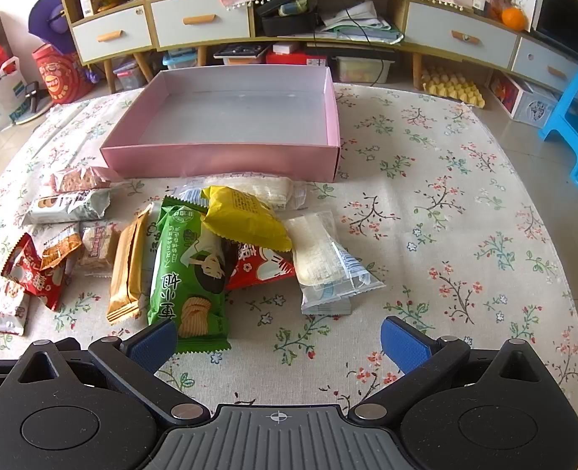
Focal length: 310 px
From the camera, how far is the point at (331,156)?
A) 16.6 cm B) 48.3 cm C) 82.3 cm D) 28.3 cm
D)
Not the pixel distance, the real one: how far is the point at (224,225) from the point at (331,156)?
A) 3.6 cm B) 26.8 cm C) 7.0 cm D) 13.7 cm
D)
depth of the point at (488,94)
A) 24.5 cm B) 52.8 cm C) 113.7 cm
C)
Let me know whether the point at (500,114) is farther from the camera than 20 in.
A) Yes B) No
A)
